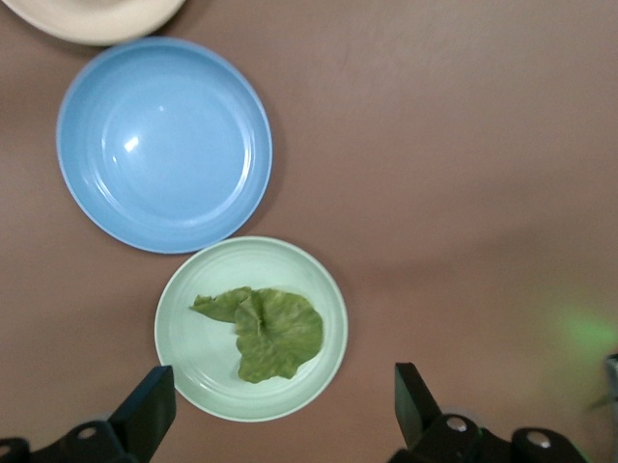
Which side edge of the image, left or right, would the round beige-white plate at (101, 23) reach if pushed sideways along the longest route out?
right

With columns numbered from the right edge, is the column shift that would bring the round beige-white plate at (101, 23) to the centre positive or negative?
negative

